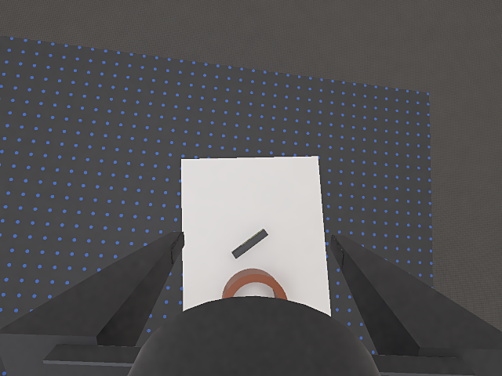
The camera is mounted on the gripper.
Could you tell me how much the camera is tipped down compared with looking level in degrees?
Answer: 80
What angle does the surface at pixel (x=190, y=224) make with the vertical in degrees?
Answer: 90
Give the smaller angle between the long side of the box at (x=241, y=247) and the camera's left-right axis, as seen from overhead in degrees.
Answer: 36
